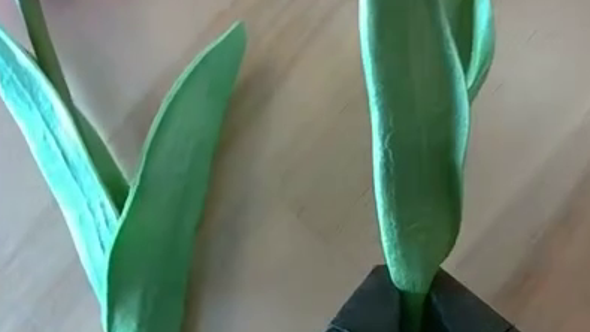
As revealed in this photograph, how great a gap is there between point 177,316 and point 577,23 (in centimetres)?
12.1

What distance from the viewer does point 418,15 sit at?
0.085 meters

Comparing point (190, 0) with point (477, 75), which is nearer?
point (477, 75)

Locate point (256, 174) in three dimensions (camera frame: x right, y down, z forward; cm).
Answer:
(-0.9, 0.2, 12.3)

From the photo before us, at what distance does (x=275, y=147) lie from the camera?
12.2 cm

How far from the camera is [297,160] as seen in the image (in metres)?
0.122

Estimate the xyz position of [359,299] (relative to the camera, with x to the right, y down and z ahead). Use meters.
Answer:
(0.011, 0.024, 0.083)

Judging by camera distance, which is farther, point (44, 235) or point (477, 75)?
point (44, 235)

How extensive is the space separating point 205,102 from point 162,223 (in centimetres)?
2.7

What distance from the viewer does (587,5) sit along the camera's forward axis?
117 mm

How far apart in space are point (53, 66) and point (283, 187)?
56mm

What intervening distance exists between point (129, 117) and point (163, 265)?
39mm

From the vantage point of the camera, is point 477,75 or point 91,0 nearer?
point 477,75

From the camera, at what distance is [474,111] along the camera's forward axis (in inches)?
4.66

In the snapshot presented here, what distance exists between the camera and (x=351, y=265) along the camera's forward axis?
120 mm

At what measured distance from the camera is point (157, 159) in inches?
4.12

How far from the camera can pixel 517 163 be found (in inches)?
4.61

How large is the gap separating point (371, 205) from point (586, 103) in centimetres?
6.1

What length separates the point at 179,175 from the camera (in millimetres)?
108

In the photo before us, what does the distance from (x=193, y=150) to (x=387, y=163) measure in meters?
0.044

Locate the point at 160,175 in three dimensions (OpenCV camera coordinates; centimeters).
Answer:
(-2.7, 0.2, 10.5)
